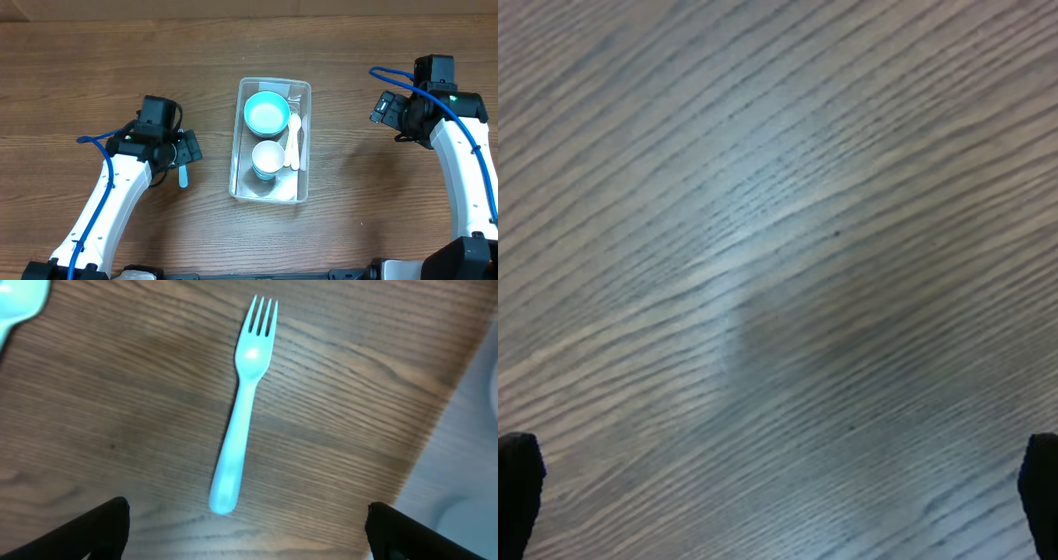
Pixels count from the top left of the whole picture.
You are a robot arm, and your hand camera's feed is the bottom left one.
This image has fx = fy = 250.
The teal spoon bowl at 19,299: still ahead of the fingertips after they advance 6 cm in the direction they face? Yes.
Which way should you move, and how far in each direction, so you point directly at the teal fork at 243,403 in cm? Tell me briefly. About 0.4 cm to the left and 0.4 cm up.
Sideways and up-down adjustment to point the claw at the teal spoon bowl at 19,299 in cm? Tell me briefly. Shift 14.3 cm to the left and 7.2 cm up.
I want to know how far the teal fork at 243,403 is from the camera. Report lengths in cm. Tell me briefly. Depth: 18.0 cm.
